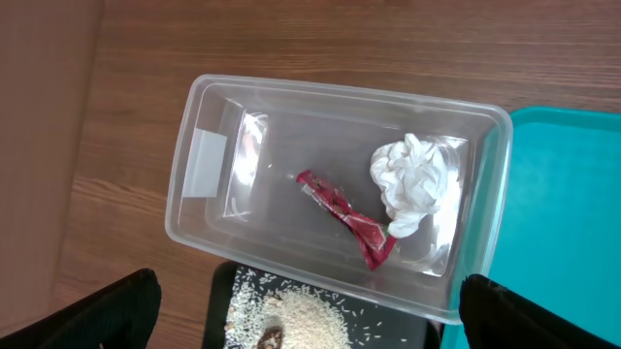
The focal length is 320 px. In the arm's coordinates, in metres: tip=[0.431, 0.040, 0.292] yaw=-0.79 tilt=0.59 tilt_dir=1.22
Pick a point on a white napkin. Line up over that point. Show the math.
White napkin: at (408, 166)
Where the gripper would land: (376, 222)
Error right in the image ≈ 0.034 m
Error up in the image ≈ 0.060 m
Image right, in the arm's axes = (cos(yaw), sin(yaw)) = (cos(-0.79), sin(-0.79)) = (0.704, -0.710)
Image up, in the arm's axes = (-sin(yaw), cos(yaw)) = (0.710, 0.704)
Move = error right * image right + error up * image up = 0.034 * (0.704, -0.710) + 0.060 * (0.710, 0.704) = (0.067, 0.018) m
New position = tip + move = (0.431, 0.040) + (0.067, 0.018) = (0.498, 0.058) m
Length of the move = sqrt(0.067^2 + 0.018^2) = 0.069 m
Lined up to begin with (within 0.02 m)? 0.069 >= 0.02, so no
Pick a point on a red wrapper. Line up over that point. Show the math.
Red wrapper: at (375, 242)
Where the gripper would land: (376, 222)
Error right in the image ≈ -0.001 m
Error up in the image ≈ -0.023 m
Image right, in the arm's axes = (cos(yaw), sin(yaw)) = (cos(-0.79), sin(-0.79)) = (0.704, -0.710)
Image up, in the arm's axes = (-sin(yaw), cos(yaw)) = (0.710, 0.704)
Move = error right * image right + error up * image up = -0.001 * (0.704, -0.710) + (-0.023) * (0.710, 0.704) = (-0.017, -0.015) m
New position = tip + move = (0.431, 0.040) + (-0.017, -0.015) = (0.414, 0.025) m
Length of the move = sqrt((-0.017)^2 + (-0.015)^2) = 0.023 m
Lined up to begin with (within 0.02 m)? 0.023 >= 0.02, so no
